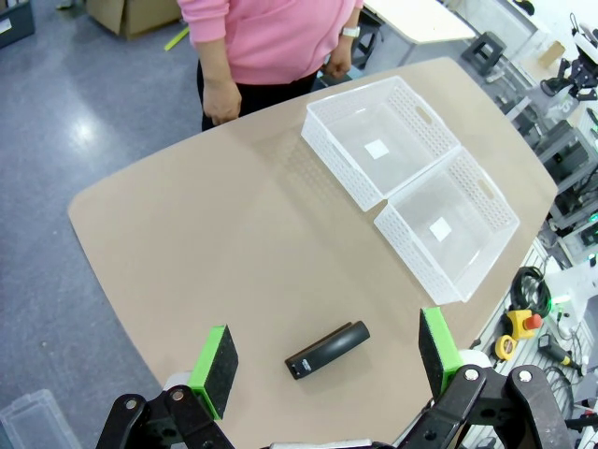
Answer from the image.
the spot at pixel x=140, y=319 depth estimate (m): 0.414
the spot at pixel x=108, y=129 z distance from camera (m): 1.502
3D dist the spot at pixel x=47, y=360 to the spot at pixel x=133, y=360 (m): 0.382
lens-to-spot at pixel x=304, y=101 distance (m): 0.672
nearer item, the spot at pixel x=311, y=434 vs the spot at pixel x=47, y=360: spot at pixel x=311, y=434
